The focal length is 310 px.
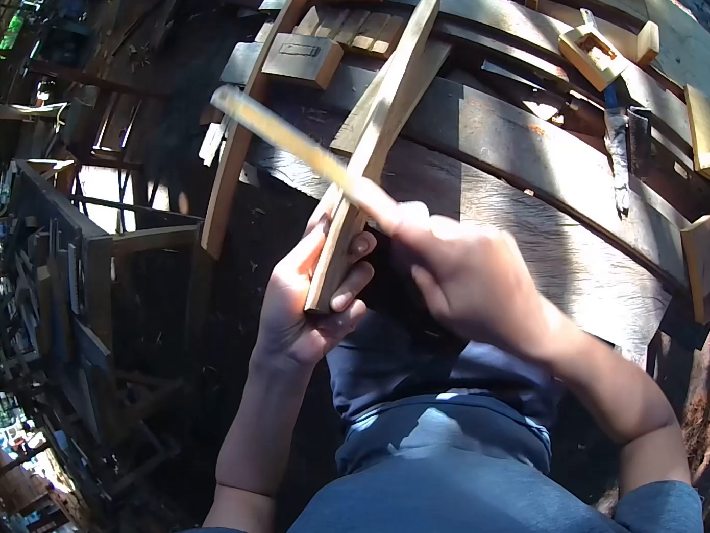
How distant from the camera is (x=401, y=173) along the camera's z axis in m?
0.361

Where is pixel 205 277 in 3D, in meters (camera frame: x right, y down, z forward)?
(-0.635, 0.042, 1.222)

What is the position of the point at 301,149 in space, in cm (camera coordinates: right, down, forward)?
(-4.1, -8.7, 22.1)

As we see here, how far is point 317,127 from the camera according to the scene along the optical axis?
38.7 cm

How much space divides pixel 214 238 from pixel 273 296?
0.795 feet

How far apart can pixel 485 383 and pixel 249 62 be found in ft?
1.933

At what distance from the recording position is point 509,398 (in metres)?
0.341

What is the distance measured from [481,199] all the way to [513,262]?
0.153m

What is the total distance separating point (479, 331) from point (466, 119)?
25.2 cm

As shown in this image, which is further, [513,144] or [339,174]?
[513,144]

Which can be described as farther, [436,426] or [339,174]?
[436,426]

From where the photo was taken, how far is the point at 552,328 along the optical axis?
19.5 cm

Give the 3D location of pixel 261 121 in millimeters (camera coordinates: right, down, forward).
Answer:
(-73, -112, 217)

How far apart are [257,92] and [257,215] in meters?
0.884

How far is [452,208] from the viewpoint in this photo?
345 millimetres

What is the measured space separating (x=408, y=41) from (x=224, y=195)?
1.011ft

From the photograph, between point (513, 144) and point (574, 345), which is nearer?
point (574, 345)

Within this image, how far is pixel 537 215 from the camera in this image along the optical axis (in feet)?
1.037

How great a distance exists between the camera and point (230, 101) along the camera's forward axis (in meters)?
0.214

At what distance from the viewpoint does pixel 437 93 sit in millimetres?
332

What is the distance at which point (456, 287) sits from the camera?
19.6cm
